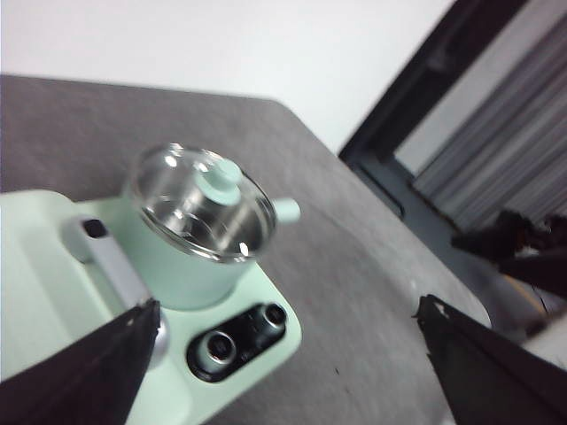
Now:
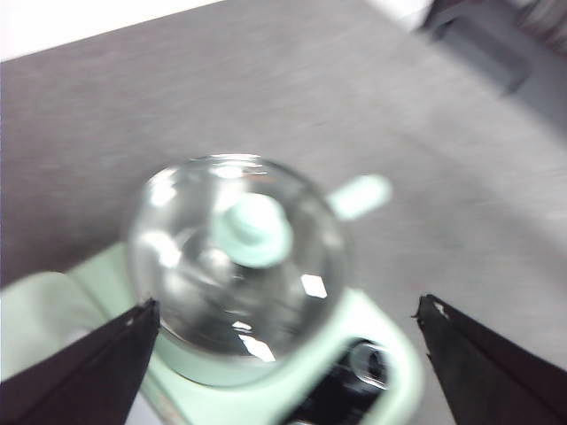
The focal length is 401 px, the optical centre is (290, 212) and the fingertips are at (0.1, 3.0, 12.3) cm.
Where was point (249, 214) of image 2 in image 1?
[225, 168]
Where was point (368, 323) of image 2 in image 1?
[272, 295]
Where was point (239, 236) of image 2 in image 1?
[213, 184]
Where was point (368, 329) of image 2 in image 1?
[271, 299]
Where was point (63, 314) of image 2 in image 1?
[63, 218]
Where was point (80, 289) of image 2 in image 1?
[76, 213]
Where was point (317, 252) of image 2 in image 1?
[253, 220]
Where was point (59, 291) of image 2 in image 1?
[62, 204]
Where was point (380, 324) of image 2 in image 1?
[280, 298]
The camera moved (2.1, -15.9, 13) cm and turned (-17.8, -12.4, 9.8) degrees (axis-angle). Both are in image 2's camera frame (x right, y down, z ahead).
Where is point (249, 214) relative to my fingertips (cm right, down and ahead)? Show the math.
Match in image 1: (225, 168)
Lens distortion: small
Without the rotation = (225, 168) rotated by (17.8, 12.4, -9.8) degrees = (293, 40)
Parallax in y = 40 - 214 = -174 px
Pixels from centre = 40 - 212 = -172 px
Depth = (focal length * move down - pixels from centre * move ahead) / parallax = (401 * (-15.9) - (-172) * 13) / (-174) = (-6375.9 - (-2236)) / (-174) = -4139.9 / (-174) = 23.8 cm
Right of the camera = (x - centre x) * depth / focal length = (249 - 290) * 23.8 / 401 = -2.4 cm
Down from the camera = (y - centre y) * depth / focal length = (214 - 212) * 23.8 / 401 = 0.1 cm
Offset = (right, down, depth) - fingertips = (-2.4, 0.1, 23.8) - (0.1, 3.0, 12.3) = (-2.5, -2.9, 11.5) cm
Between the fingers? no
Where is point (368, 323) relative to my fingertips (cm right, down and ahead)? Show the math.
Match in image 1: (272, 295)
Lens distortion: small
Without the rotation = (272, 295) rotated by (17.8, 12.4, -9.8) degrees = (363, 164)
Parallax in y = 164 - 323 = -159 px
Pixels from centre = 164 - 212 = -48 px
Depth = (focal length * move down - pixels from centre * move ahead) / parallax = (401 * (-15.9) - (-48) * 13) / (-159) = (-6375.9 - (-624)) / (-159) = -5751.9 / (-159) = 36.2 cm
Right of the camera = (x - centre x) * depth / focal length = (368 - 290) * 36.2 / 401 = 7.0 cm
Down from the camera = (y - centre y) * depth / focal length = (323 - 212) * 36.2 / 401 = 10.0 cm
Offset = (right, down, depth) - fingertips = (7.0, 10.0, 36.2) - (0.1, 3.0, 12.3) = (6.9, 7.0, 23.9) cm
Between the fingers? no
